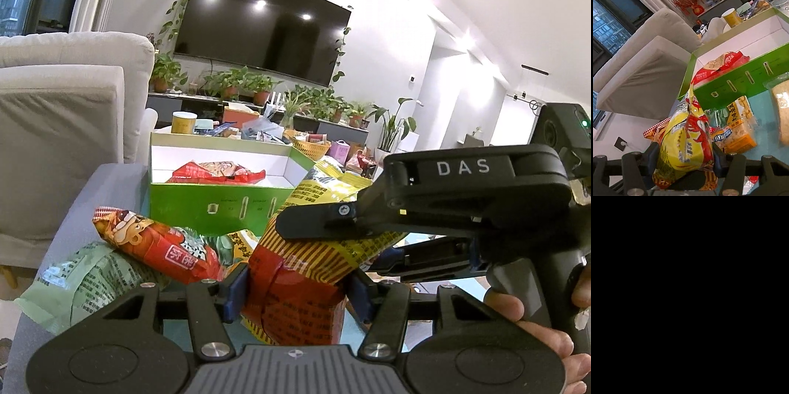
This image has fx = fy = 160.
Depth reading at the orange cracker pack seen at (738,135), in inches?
7.1 inches.

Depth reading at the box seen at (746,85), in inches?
9.7 inches.

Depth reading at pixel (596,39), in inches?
44.2 inches.

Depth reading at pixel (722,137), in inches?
7.5 inches.

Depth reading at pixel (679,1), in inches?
77.5 inches.

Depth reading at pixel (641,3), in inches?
73.5 inches.

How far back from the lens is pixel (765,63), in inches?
8.4 inches.

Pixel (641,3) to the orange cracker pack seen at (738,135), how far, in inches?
88.6 inches.

